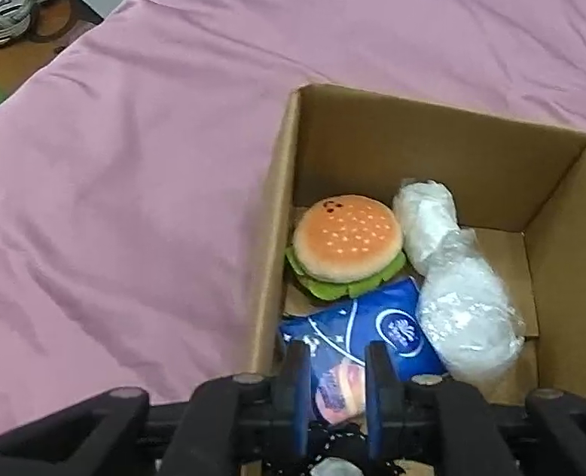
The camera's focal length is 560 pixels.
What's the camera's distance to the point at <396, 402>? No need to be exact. 4 in
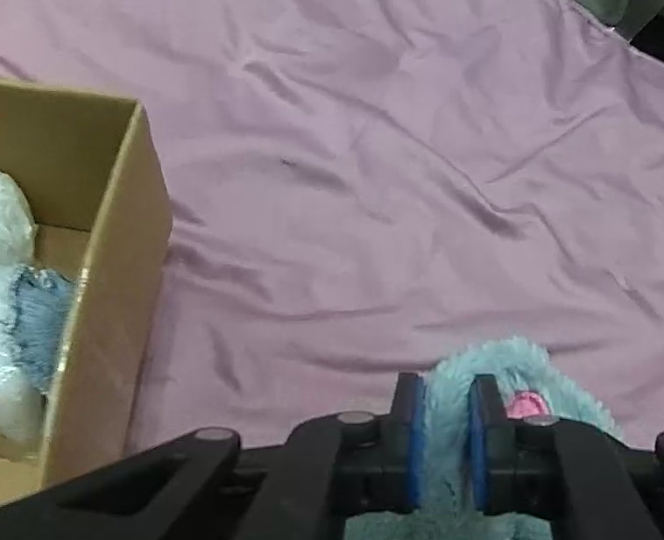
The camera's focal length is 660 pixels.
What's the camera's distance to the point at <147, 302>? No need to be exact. 10 in
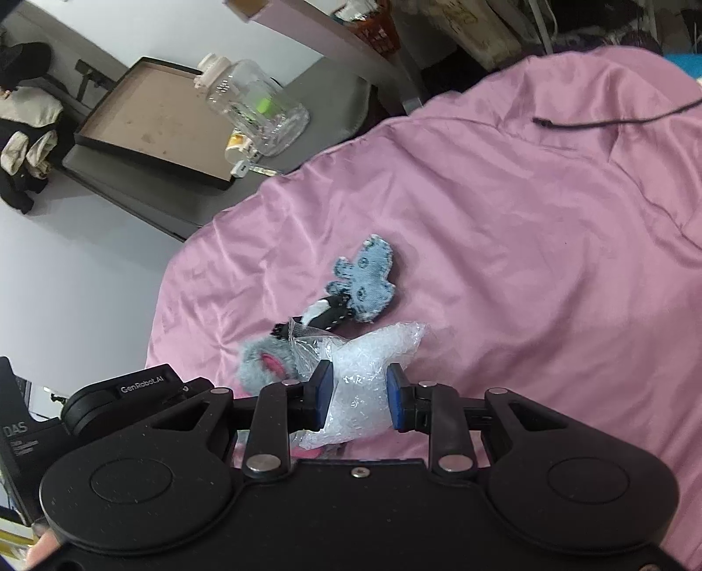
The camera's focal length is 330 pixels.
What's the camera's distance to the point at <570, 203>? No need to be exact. 7 in
